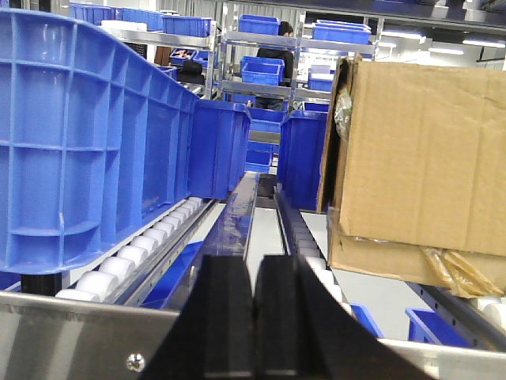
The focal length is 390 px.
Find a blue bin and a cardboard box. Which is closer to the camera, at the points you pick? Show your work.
Blue bin: at (88, 142), depth ≈ 27.4 cm
Cardboard box: at (419, 175), depth ≈ 34.3 cm
Depths: 27.4 < 34.3
Closer to the camera: blue bin
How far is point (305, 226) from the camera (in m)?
0.568
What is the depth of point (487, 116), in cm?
33.5
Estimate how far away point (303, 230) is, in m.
0.541
